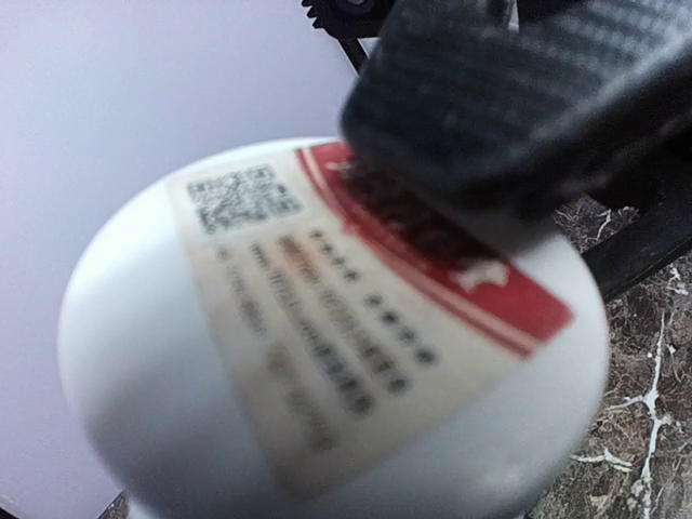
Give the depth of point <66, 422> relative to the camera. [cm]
About 47.6 cm from the camera.
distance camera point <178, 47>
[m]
I'd estimate 0.552 m.
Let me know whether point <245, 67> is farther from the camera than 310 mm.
Yes
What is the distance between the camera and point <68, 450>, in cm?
47.3 cm, roughly.
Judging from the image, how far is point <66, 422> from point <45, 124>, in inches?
Somewhere around 19.4 in.
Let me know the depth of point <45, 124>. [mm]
434 mm, roughly.
